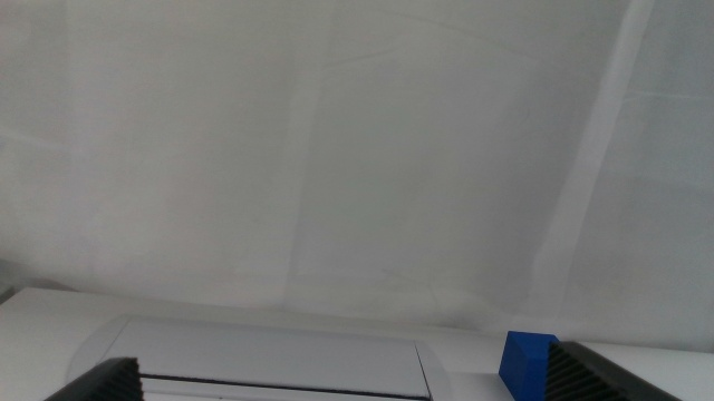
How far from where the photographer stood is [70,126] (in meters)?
0.497

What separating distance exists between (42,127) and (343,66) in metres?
0.300

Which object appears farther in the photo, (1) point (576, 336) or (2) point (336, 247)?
(1) point (576, 336)

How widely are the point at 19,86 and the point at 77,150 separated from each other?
0.253 feet

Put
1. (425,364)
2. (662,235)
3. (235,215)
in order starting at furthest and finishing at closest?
1. (662,235)
2. (235,215)
3. (425,364)

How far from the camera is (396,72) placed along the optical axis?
19.43 inches

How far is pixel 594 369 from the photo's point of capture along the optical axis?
96mm

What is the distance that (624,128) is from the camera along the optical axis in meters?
0.535

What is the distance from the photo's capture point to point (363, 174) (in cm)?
52.7

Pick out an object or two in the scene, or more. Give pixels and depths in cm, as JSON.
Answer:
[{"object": "panel", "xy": [262, 357], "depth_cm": 46.3}, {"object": "blue cube", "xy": [528, 362], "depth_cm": 44.0}]

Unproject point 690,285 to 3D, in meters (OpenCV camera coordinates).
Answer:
(0.397, 0.100, 0.614)

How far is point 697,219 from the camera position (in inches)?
23.02

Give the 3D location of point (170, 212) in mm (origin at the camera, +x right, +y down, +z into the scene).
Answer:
(-201, 9, 530)

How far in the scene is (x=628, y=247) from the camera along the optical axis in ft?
1.929

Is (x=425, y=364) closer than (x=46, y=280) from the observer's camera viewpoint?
Yes

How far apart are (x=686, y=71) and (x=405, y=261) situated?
35.1 cm

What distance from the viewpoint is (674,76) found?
520mm

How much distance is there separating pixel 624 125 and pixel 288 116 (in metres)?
0.350
